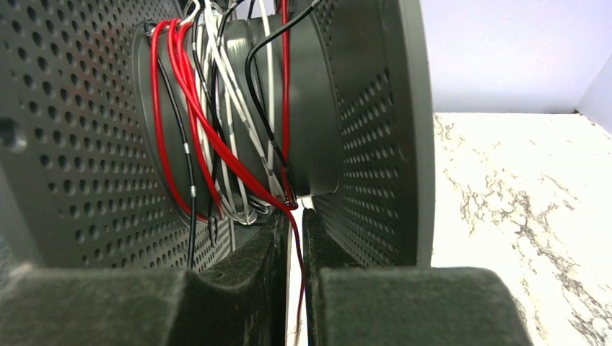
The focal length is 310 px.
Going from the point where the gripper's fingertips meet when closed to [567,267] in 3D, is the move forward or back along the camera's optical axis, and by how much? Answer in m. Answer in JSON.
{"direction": "forward", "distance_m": 0.289}

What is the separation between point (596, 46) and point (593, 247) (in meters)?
0.509

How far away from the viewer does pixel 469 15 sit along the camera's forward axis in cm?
64.9

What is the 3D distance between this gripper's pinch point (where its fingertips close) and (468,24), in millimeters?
703

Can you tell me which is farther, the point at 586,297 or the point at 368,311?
the point at 586,297

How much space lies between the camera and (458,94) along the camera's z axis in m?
0.767

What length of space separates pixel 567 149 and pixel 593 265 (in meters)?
0.304

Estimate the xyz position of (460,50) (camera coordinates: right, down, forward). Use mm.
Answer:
(341, -279, 695)

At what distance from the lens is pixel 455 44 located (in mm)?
687

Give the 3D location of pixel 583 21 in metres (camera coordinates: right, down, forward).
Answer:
(0.588, -0.326, 0.661)

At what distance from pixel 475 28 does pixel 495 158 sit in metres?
0.287

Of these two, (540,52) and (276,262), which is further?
(540,52)

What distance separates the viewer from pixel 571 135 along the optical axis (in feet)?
2.242

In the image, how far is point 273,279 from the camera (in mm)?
89

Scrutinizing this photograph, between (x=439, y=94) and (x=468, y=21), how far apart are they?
0.554 ft

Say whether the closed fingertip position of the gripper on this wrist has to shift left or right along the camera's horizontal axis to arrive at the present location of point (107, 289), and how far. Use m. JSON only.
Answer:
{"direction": "left", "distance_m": 0.016}

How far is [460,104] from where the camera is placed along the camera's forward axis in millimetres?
785

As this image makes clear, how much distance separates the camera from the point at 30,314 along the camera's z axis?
0.031 m

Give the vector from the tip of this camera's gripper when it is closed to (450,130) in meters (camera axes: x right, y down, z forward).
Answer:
(0.319, -0.116, 0.536)

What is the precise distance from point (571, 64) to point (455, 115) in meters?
0.291

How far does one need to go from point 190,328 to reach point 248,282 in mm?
24

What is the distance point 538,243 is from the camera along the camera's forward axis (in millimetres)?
468

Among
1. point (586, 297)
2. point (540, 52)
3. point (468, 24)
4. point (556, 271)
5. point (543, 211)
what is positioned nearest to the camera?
point (586, 297)

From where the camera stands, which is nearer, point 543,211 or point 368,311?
point 368,311

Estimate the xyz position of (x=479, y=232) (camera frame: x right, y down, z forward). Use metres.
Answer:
(0.266, 0.089, 0.481)

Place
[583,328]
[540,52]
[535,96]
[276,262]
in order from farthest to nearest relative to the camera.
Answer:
[535,96]
[540,52]
[583,328]
[276,262]

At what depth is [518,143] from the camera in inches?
25.81
